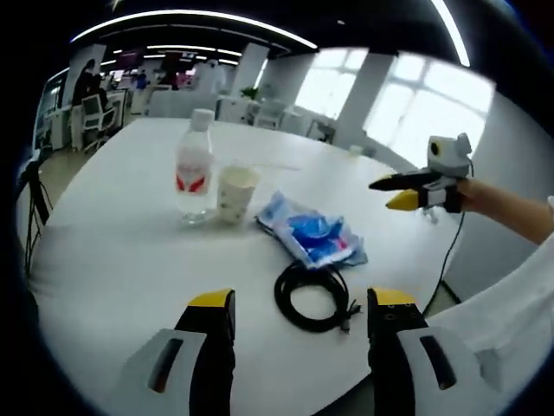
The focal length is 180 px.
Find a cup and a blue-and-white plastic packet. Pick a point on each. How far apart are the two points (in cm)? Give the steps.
Cup: pixel (245, 178), depth ≈ 31.0 cm
Blue-and-white plastic packet: pixel (320, 240), depth ≈ 29.4 cm
Gap across the image ≈ 16.6 cm
Depth gap = 31.0 - 29.4 = 1.6 cm
Total distance = sqrt(gap across the image^2 + depth gap^2) = sqrt(16.6^2 + 1.6^2) = 16.7 cm
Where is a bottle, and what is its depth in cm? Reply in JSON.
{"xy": [195, 156], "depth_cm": 20.9}
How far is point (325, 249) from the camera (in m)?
0.30
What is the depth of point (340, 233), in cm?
34.9
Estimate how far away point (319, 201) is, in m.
0.49
